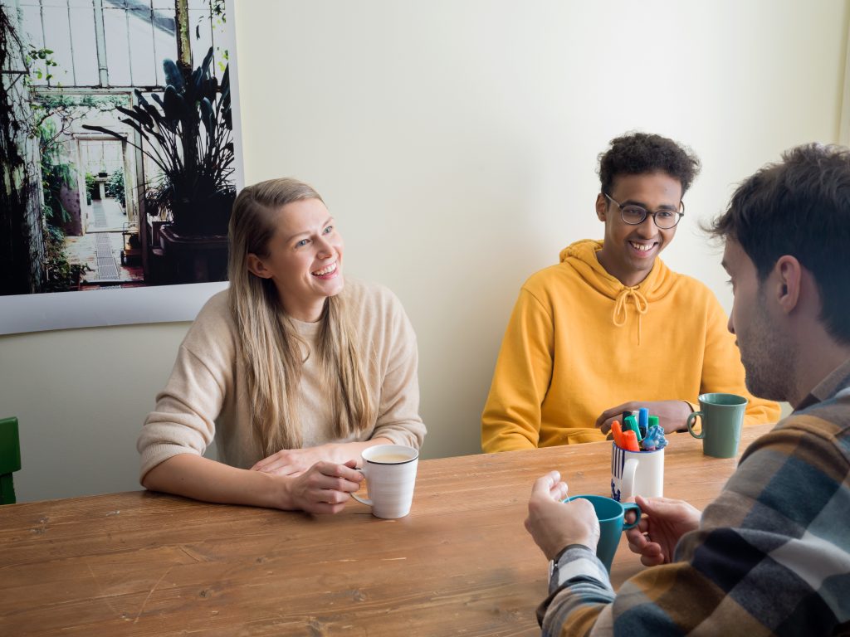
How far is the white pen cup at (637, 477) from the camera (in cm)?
123.1
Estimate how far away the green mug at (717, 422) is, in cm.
144.0
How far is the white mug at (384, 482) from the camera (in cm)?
118.8
